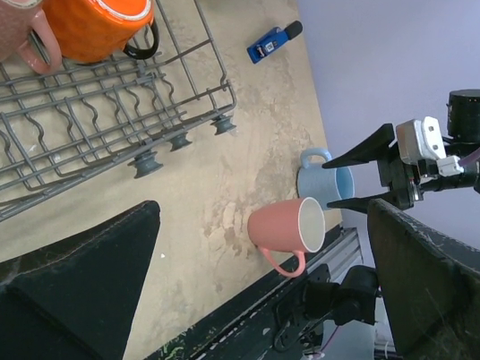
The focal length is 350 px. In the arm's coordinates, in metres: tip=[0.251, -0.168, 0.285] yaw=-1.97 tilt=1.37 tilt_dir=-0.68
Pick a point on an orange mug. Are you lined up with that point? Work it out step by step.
Orange mug: at (97, 5)
Spot straight below the gripper: (5, 249)
Error right in the image ≈ -0.019 m, after correcting for the viewing angle (in raw pixels, the point is right of the landing spot)
Error up in the image ≈ 0.196 m
Image right, in the arm's axes = (cos(yaw), sin(yaw)) = (cos(-1.97), sin(-1.97)) = (-0.389, -0.921)
Image up, in the arm's axes = (-sin(yaw), cos(yaw)) = (0.921, -0.389)
Move = error right · image right + error up · image up = -0.019 · (-0.389, -0.921) + 0.196 · (0.921, -0.389) = (0.188, -0.059) m
New position = tip + move = (0.251, -0.168) + (0.188, -0.059) = (0.439, -0.227) m
Length of the move = √(0.188² + (-0.059)²) = 0.197 m
Lined up (within 0.02 m)? 0.197 ≥ 0.02, so no
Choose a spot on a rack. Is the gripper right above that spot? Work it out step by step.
Rack: at (69, 124)
Spot straight below the gripper: (5, 249)
Error right in the image ≈ 0.020 m
Error up in the image ≈ 0.122 m
Image right, in the arm's axes = (cos(yaw), sin(yaw)) = (cos(-1.97), sin(-1.97)) = (-0.389, -0.921)
Image up, in the arm's axes = (-sin(yaw), cos(yaw)) = (0.921, -0.389)
Move = error right · image right + error up · image up = 0.020 · (-0.389, -0.921) + 0.122 · (0.921, -0.389) = (0.105, -0.066) m
New position = tip + move = (0.251, -0.168) + (0.105, -0.066) = (0.356, -0.234) m
Length of the move = √(0.105² + (-0.066)²) = 0.124 m
Lined up (within 0.02 m)? 0.124 ≥ 0.02, so no
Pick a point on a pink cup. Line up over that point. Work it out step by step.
Pink cup: at (288, 226)
Spot straight below the gripper: (5, 249)
Error right in the image ≈ 0.309 m
Error up in the image ≈ 0.058 m
Image right, in the arm's axes = (cos(yaw), sin(yaw)) = (cos(-1.97), sin(-1.97)) = (-0.389, -0.921)
Image up, in the arm's axes = (-sin(yaw), cos(yaw)) = (0.921, -0.389)
Move = error right · image right + error up · image up = 0.309 · (-0.389, -0.921) + 0.058 · (0.921, -0.389) = (-0.067, -0.307) m
New position = tip + move = (0.251, -0.168) + (-0.067, -0.307) = (0.184, -0.475) m
Length of the move = √((-0.067)² + (-0.307)²) = 0.314 m
Lined up to begin with (within 0.02 m)? 0.314 ≥ 0.02, so no
